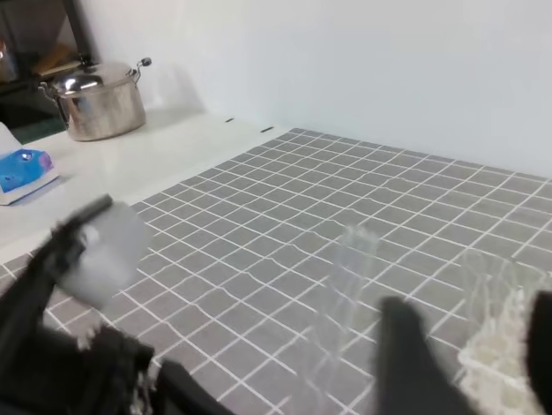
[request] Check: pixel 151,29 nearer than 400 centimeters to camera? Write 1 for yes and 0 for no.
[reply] 1
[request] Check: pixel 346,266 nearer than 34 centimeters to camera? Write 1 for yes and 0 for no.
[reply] 0
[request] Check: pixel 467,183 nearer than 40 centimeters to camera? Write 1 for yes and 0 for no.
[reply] 0
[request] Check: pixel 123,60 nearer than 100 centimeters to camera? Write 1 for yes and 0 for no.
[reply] 0
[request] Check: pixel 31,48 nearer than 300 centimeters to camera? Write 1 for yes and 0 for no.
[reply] 1
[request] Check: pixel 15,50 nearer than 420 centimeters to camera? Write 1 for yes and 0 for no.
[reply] 1
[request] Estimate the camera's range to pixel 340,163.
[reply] 93 centimeters
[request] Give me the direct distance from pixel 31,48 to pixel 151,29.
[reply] 84 centimeters
